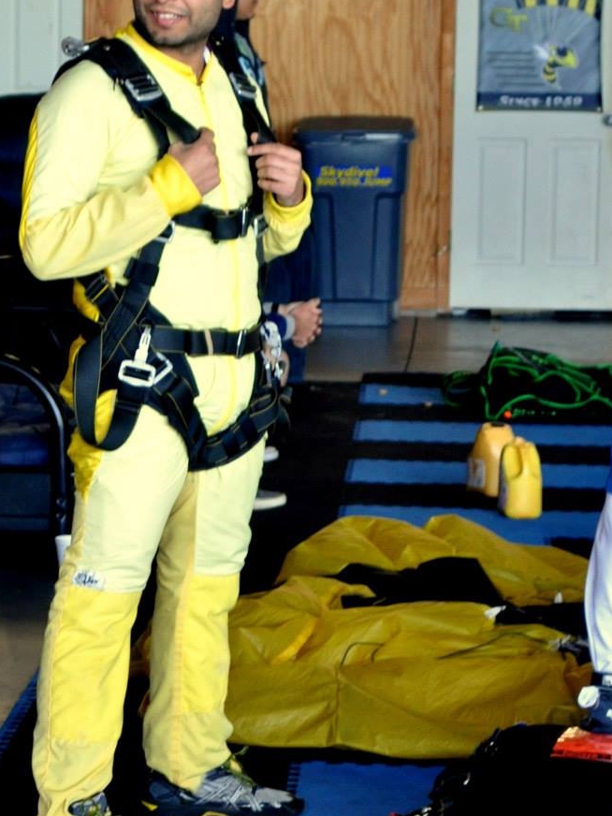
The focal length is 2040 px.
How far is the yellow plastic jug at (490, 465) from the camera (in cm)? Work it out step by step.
Edges: (504, 423), (484, 496)
Real size ≈ 26.5 cm
Size in pixels = √((504 - 484)² + (496 - 423)²) = 76 px
Distance from the camera = focal length · real size / size in pixels = 2040 · 26.5 / 76 = 711.3 cm
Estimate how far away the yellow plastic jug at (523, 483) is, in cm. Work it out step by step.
Edges: (519, 437), (518, 520)
Real size ≈ 27.8 cm
Size in pixels = √((519 - 518)² + (520 - 437)²) = 83 px
Distance from the camera = focal length · real size / size in pixels = 2040 · 27.8 / 83 = 683.3 cm
